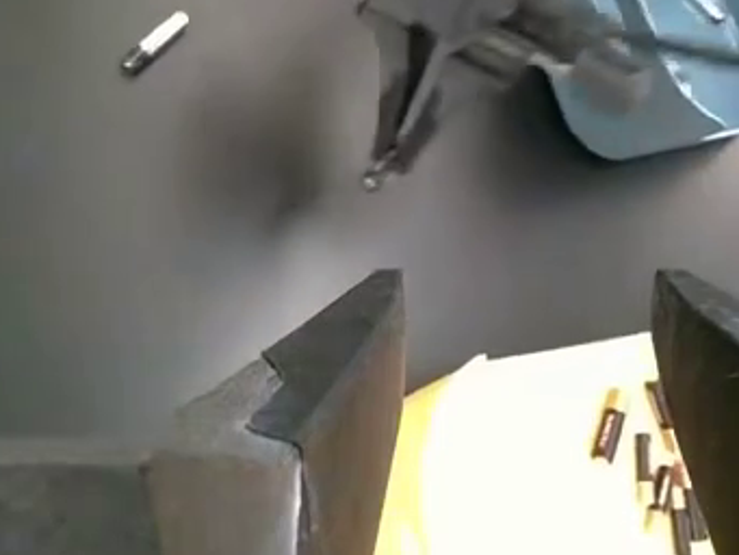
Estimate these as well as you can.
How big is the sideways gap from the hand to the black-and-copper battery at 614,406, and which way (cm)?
The side-to-side move that centers the gripper on the black-and-copper battery at 614,406 is 9.0 cm right.
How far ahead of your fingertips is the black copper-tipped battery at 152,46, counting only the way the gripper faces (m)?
In the gripper's forward direction, the gap from the tips to the black copper-tipped battery at 152,46 measures 0.295 m.
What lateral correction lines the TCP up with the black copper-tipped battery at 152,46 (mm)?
In the left-right direction, the black copper-tipped battery at 152,46 is displaced from the claw by 180 mm left.
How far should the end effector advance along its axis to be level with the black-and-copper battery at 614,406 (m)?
Measured along the approach axis, the fingertips are short of the black-and-copper battery at 614,406 by 0.276 m.
